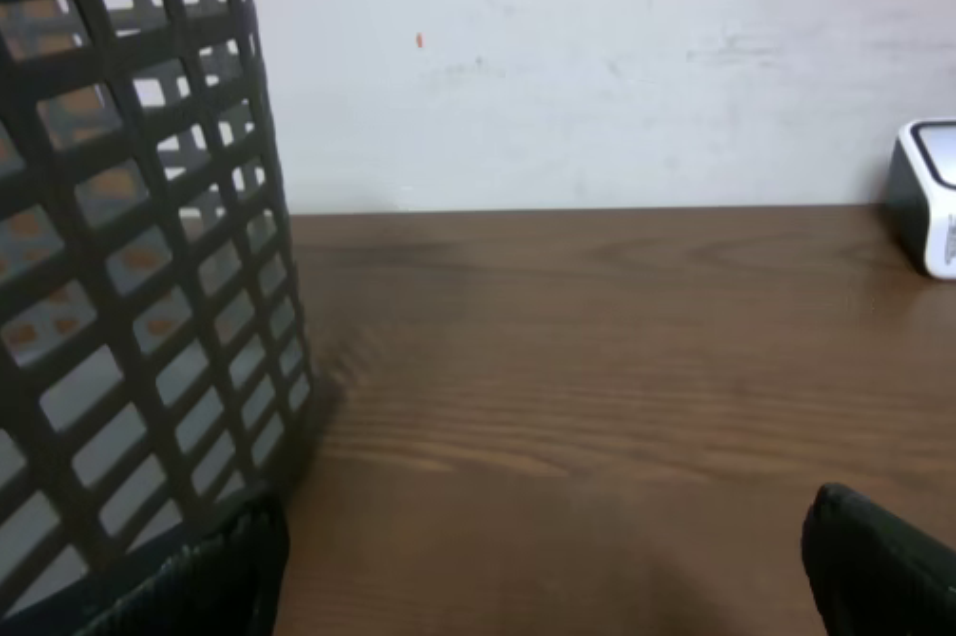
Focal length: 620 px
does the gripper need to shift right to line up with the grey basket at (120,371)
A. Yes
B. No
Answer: B.
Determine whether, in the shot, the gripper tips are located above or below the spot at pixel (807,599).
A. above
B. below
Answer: A.
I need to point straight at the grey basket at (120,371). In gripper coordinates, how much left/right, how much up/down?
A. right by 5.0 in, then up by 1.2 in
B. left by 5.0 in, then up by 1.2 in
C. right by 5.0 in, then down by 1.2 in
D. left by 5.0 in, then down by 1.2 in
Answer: D.
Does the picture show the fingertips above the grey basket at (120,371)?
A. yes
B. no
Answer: B.
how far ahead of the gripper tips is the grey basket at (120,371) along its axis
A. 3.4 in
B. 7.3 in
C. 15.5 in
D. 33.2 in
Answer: A.
